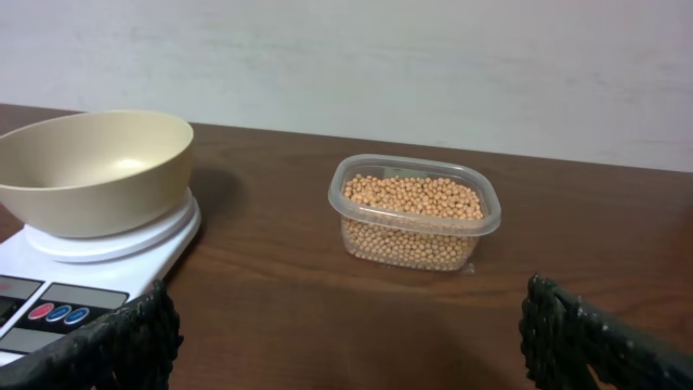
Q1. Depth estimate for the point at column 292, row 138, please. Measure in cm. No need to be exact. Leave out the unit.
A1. 61

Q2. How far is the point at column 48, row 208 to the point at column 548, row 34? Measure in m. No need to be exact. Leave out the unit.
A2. 0.63

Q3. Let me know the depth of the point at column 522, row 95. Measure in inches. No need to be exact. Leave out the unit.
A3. 22

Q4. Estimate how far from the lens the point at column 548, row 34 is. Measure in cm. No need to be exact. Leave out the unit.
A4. 51

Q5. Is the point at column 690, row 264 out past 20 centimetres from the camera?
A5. yep

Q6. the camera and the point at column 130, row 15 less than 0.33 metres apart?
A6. nope

